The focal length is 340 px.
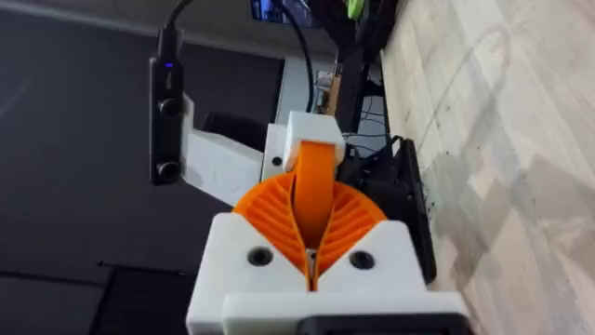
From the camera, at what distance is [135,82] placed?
280.2 cm

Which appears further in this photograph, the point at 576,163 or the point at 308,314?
the point at 576,163

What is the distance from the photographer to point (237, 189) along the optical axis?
0.308 metres

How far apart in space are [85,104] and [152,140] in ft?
9.248

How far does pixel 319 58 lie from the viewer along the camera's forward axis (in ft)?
10.101

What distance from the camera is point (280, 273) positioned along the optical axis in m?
0.114

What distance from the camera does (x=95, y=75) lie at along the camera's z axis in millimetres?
2804

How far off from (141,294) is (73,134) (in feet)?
4.809

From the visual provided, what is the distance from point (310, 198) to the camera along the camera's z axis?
0.161 metres

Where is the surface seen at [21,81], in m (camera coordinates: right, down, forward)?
(-2.232, -0.647, 2.715)

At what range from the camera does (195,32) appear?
120.69 inches

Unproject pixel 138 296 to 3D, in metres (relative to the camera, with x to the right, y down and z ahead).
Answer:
(-0.805, 0.663, 1.677)

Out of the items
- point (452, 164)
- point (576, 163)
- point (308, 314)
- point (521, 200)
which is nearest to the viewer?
point (308, 314)

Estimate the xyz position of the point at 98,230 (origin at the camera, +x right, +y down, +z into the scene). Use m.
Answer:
(-1.274, 0.428, 2.132)

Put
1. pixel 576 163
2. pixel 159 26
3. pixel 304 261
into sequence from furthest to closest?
pixel 159 26 → pixel 576 163 → pixel 304 261

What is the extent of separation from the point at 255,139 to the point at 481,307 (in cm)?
26.1

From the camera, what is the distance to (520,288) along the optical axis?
0.248 m

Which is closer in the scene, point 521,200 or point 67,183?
point 521,200

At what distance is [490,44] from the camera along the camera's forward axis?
0.337 m

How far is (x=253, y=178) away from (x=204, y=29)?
309.5 centimetres

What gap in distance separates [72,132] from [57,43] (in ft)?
3.396

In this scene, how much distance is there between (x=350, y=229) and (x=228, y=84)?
9.424 ft

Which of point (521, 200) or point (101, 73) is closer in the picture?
point (521, 200)
